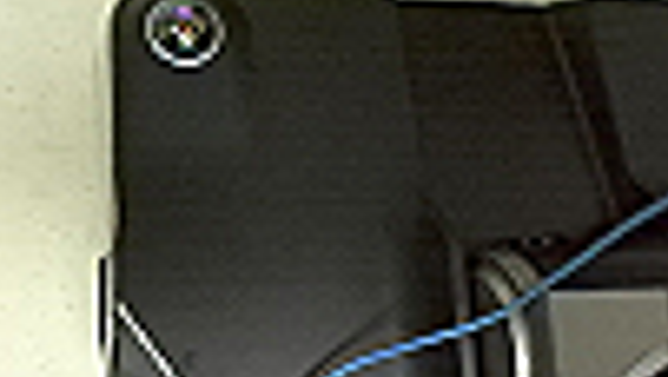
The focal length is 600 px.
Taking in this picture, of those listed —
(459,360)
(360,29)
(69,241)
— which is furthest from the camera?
(69,241)

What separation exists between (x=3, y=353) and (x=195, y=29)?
429 millimetres

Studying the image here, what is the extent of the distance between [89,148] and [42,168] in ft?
0.17

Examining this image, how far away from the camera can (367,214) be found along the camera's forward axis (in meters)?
0.44

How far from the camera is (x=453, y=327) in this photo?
39.9 centimetres

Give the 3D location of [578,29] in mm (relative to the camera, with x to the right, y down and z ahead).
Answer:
(232, -151, 552)

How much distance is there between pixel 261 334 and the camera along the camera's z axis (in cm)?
41.1

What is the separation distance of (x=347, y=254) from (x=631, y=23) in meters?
0.36

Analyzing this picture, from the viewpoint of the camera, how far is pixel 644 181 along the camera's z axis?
504 mm

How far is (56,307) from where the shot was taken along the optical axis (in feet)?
2.19

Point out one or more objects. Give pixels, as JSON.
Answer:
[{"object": "thin blue cable", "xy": [651, 214]}]

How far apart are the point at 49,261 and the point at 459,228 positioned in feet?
1.49

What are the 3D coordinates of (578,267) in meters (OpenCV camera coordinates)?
(0.157, 0.051, 0.376)

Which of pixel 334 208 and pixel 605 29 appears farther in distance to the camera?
pixel 605 29

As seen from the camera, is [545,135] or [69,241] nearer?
[545,135]

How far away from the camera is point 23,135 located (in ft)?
2.26

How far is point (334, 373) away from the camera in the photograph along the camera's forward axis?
40.6 centimetres

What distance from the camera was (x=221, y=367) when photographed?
1.323ft
